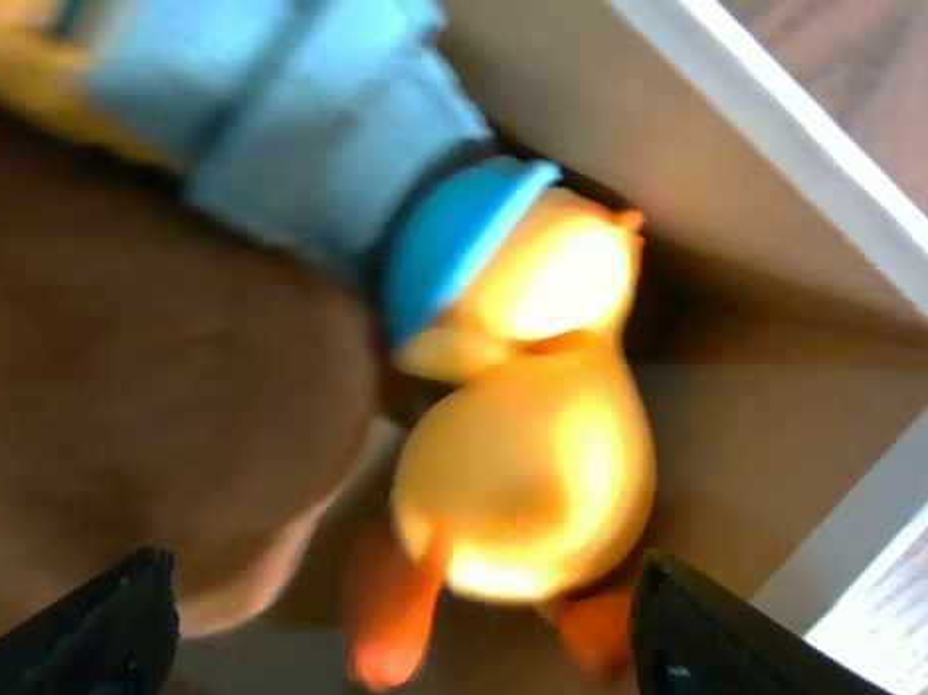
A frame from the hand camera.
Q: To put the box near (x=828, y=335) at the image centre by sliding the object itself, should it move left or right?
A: left
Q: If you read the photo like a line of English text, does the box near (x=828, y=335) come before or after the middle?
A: after
